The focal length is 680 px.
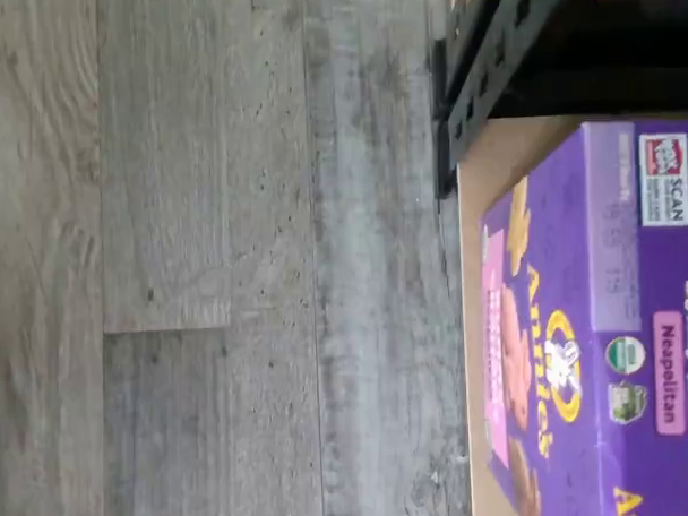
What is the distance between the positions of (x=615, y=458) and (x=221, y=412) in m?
0.32

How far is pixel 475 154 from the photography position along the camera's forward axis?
1.293 feet

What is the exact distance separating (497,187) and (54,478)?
1.107 feet

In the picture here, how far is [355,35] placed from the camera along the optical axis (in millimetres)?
478

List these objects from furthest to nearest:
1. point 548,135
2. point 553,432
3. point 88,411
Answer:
point 88,411, point 548,135, point 553,432

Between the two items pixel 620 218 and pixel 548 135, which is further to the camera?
pixel 548 135

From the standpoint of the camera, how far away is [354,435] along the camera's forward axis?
0.45m

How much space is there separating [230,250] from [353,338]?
10.3cm

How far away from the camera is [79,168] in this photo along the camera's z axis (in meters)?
0.47

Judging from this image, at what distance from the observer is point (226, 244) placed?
46.4cm

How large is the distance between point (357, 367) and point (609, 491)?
0.28 metres

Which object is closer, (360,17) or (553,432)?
(553,432)

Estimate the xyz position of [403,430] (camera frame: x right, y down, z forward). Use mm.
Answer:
(39, 114, 449)

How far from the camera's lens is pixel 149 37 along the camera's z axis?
0.48m

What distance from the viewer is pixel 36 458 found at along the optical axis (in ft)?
1.48

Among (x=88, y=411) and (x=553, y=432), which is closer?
(x=553, y=432)

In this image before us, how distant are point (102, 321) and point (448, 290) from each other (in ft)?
0.77

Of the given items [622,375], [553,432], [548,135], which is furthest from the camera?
[548,135]

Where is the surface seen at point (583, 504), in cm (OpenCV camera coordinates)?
(6.9, 7.1, 19.7)

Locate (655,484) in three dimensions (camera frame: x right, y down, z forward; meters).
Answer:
(0.082, 0.059, 0.179)

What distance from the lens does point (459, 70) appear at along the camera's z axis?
39.0 cm

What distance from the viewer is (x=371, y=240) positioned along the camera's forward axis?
0.46m

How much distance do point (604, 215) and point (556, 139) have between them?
0.22 meters
